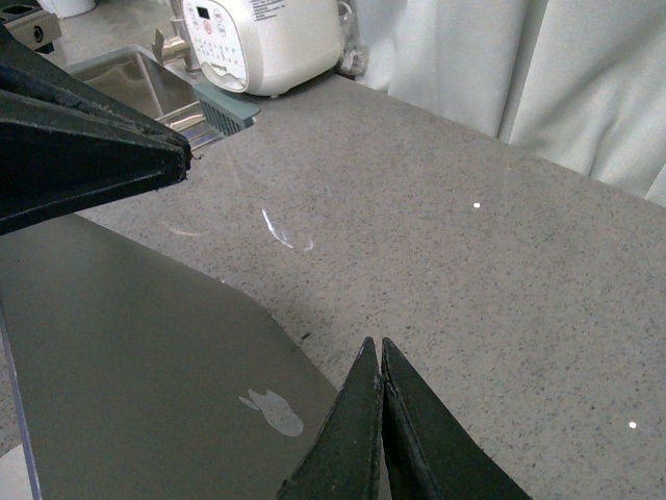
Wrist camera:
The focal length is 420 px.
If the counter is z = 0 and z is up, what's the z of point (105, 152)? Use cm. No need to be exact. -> roughly 24 centimetres
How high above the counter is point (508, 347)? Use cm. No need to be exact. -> roughly 0 centimetres
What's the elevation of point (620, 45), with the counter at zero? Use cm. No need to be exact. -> roughly 12 centimetres
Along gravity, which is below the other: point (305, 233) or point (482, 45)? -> point (305, 233)
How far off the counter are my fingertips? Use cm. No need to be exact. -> roughly 20 centimetres
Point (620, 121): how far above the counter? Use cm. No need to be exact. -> roughly 5 centimetres
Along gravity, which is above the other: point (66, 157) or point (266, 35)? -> point (66, 157)
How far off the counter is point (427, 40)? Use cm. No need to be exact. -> roughly 10 centimetres
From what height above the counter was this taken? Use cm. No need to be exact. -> roughly 29 centimetres
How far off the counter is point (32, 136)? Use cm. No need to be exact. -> roughly 25 centimetres
